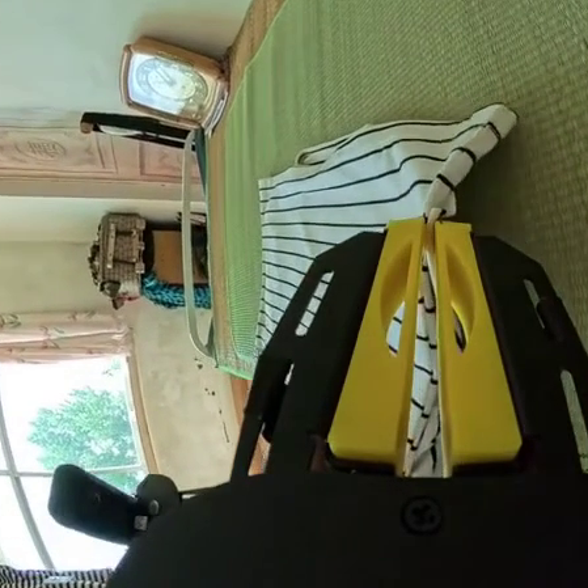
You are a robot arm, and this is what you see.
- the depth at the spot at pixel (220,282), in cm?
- About 117.3 cm
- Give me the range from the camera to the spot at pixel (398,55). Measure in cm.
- About 29.6 cm
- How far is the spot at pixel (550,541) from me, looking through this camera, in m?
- About 0.038 m
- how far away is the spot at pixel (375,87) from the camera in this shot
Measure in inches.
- About 13.3 in
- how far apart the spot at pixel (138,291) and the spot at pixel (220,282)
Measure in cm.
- About 182.0 cm
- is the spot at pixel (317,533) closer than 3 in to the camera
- Yes
